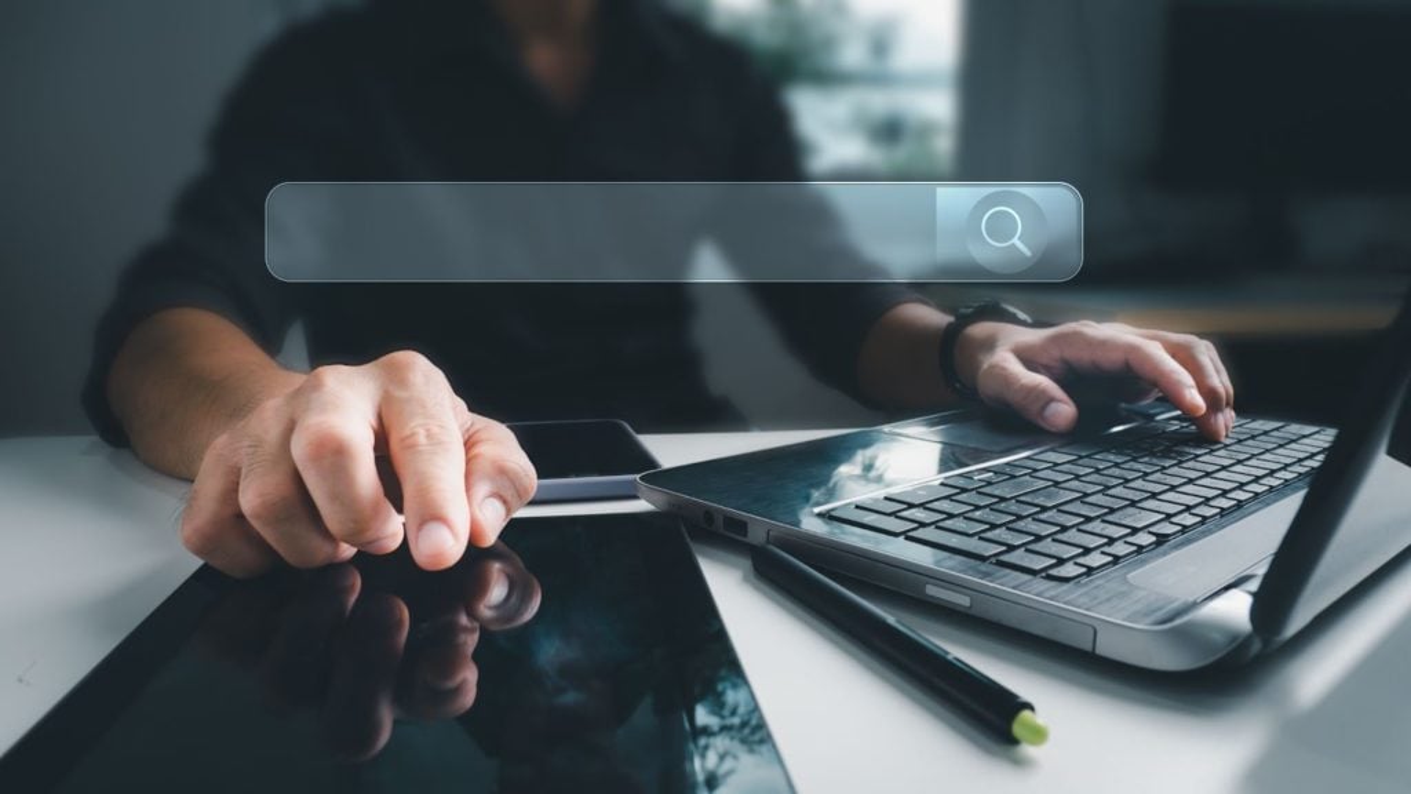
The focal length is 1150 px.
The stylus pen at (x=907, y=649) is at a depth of 35.1 centimeters.
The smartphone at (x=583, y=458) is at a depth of 55.7 centimeters.
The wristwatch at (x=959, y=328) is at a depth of 64.0 centimeters.
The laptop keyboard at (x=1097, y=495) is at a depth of 43.7 centimeters.
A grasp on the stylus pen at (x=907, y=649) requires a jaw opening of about 1.2 centimeters.
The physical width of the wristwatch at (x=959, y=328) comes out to 4.2 centimeters.
